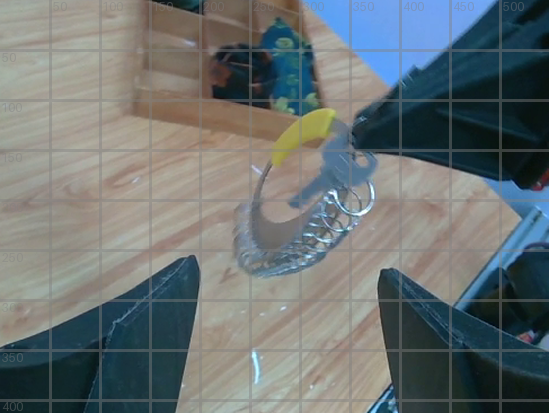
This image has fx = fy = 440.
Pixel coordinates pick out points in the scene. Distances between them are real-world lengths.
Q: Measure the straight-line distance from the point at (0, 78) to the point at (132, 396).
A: 543 mm
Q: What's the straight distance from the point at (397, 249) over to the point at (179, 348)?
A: 505 mm
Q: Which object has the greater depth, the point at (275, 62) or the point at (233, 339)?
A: the point at (275, 62)
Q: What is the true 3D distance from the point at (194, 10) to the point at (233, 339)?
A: 474 mm
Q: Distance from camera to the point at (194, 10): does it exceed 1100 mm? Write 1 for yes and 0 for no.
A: 0
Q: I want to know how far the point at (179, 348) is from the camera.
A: 126 mm
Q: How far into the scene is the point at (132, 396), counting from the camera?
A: 90 mm
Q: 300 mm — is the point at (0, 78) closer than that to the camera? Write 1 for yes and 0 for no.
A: 0
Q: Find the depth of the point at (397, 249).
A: 592 mm
